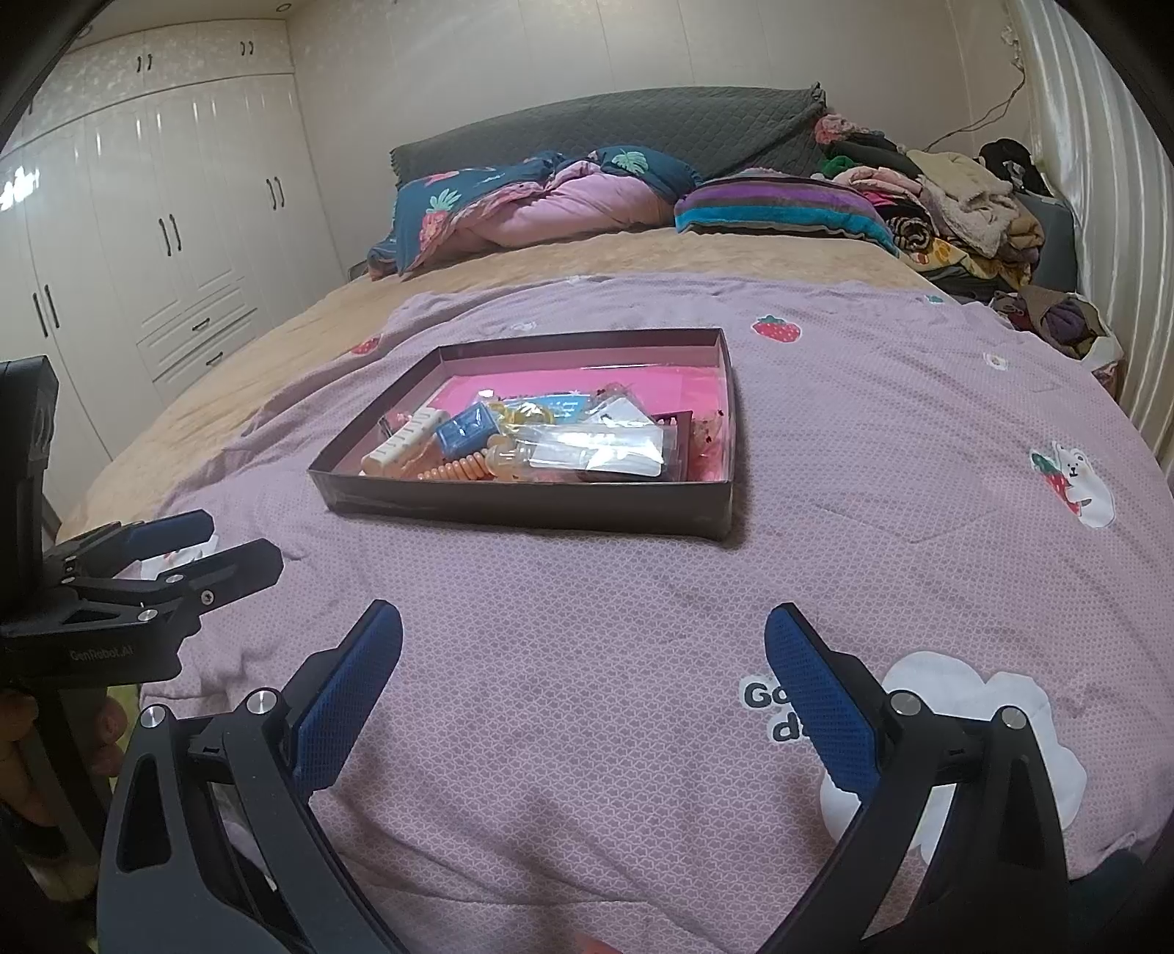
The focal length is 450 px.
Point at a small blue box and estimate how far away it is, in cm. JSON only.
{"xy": [462, 435], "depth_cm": 31.5}
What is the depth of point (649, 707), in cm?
17.2
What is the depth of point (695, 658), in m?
0.188
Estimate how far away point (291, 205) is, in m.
1.940
